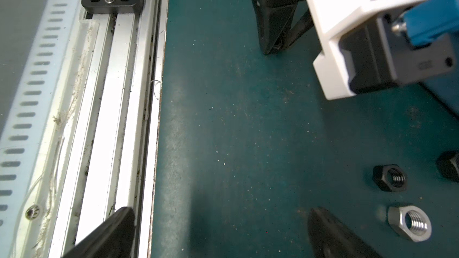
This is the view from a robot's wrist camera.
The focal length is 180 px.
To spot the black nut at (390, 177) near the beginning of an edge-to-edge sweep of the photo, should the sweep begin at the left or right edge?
Right

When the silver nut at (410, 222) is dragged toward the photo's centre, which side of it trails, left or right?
Right

